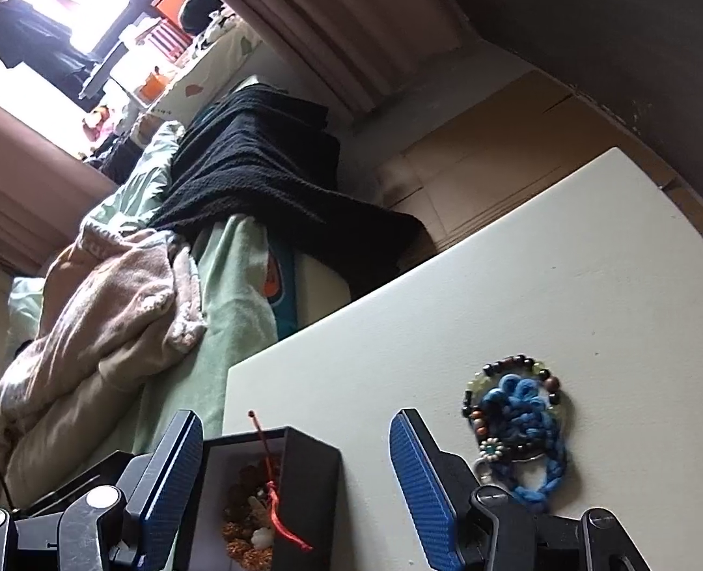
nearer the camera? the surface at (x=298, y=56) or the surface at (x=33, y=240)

the surface at (x=298, y=56)

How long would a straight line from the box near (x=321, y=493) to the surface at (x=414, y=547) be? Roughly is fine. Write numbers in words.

three inches

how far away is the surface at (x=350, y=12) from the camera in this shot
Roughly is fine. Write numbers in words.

forty-eight inches

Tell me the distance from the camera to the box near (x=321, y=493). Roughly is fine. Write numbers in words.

ten inches

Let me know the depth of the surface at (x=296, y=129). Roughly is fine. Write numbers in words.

forty-three inches

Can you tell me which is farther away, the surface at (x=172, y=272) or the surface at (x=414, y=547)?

the surface at (x=172, y=272)

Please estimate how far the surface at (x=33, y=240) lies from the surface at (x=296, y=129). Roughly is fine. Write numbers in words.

sixty-six inches

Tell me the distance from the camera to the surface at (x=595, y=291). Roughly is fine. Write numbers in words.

nine inches

